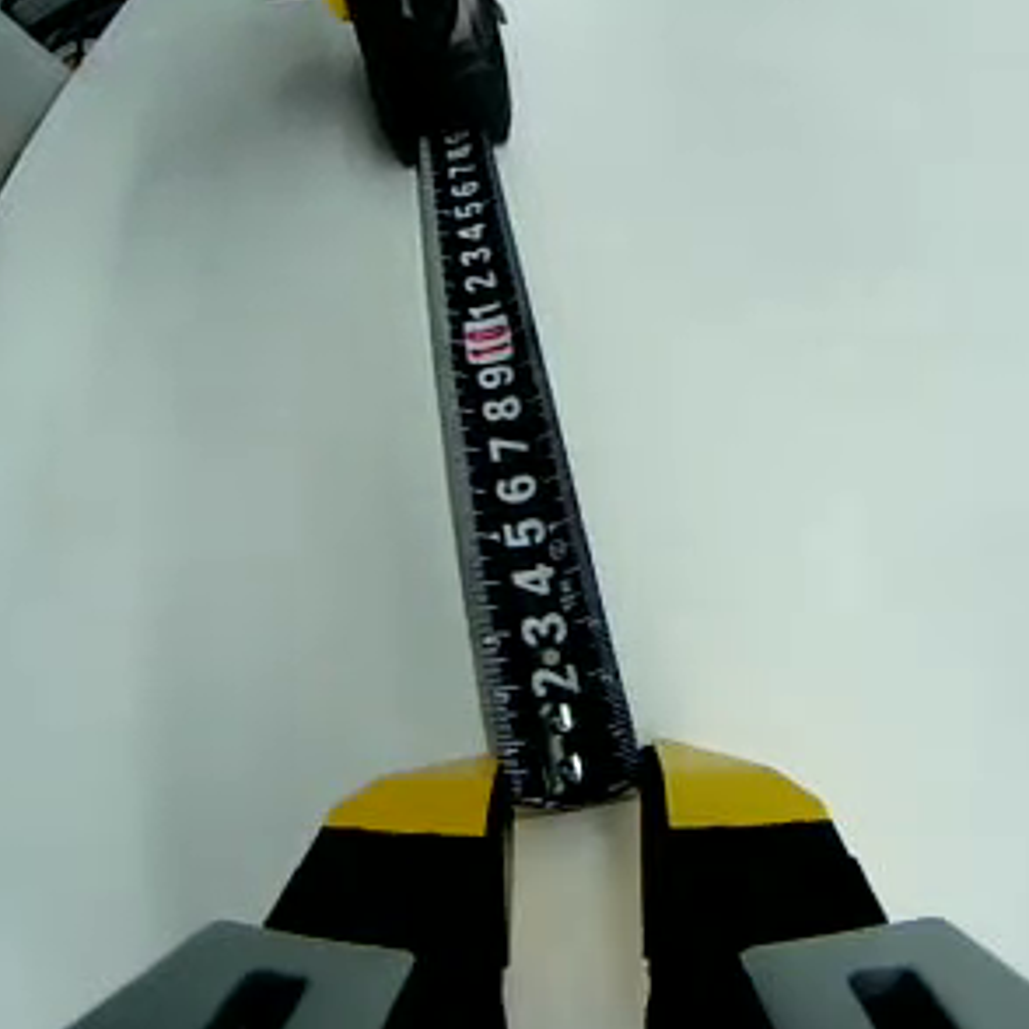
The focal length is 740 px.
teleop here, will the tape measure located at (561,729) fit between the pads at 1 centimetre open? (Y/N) N.
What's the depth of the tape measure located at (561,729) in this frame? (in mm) Approximately 112 millimetres.
